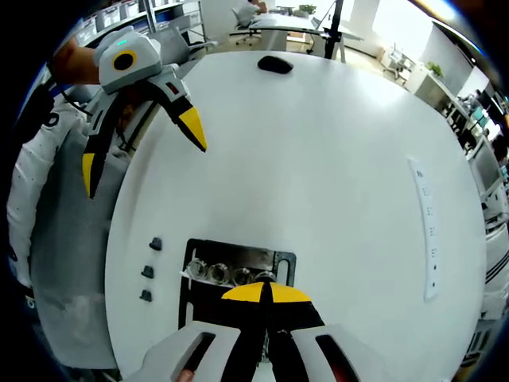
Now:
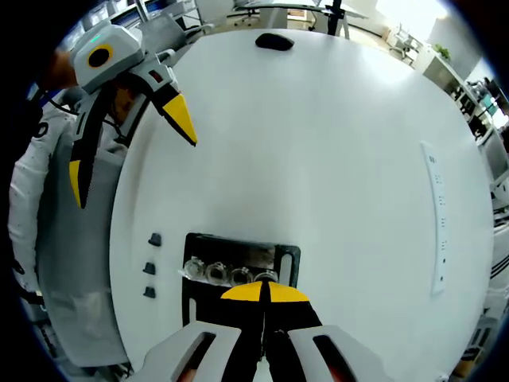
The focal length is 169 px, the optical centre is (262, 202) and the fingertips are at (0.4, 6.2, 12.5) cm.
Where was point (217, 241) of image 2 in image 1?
[221, 243]
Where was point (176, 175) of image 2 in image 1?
[180, 182]
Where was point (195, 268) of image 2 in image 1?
[197, 268]
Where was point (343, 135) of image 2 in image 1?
[336, 151]
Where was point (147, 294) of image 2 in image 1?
[144, 297]
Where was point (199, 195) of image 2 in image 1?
[201, 202]
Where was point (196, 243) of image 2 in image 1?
[198, 245]
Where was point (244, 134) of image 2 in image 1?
[246, 147]
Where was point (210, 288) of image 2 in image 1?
[211, 288]
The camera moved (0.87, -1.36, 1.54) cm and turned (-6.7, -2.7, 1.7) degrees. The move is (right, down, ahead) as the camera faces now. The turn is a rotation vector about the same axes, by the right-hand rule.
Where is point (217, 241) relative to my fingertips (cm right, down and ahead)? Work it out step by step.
Match in image 1: (221, 243)
Lens distortion: small
Corrected for the turn = (221, 243) rotated by (6.7, 2.7, -1.7) degrees = (231, 223)
Shift in y = 223 - 241 = -18 px
Pixels from centre = 223 - 202 = 21 px
Depth = (focal length * move down - pixels from centre * move ahead) / shift = (169 * (-1.36) - 21 * 1.54) / (-18) = (-229.84 - 32.34) / (-18) = -262.18 / (-18) = 14.6 cm
Right of the camera ≈ -4.1 cm
Down from the camera ≈ 3.5 cm
From the fingertips = (right, down, depth) - fingertips = (-4.1, 3.5, 14.6) - (0.4, 6.2, 12.5) = (-4.5, -2.7, 2.1) cm
Is that point where the fingertips would close? no
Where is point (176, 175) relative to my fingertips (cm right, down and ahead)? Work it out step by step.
Match in image 1: (180, 182)
Lens distortion: too large to triangulate
Depth by eye ≈ 21.5 cm
Right of the camera ≈ -12.1 cm
Down from the camera ≈ -3.9 cm
From the fingertips = (right, down, depth) - fingertips = (-12.1, -3.9, 21.5) - (0.4, 6.2, 12.5) = (-12.5, -10.1, 9.0) cm
Is that point where the fingertips would close? no
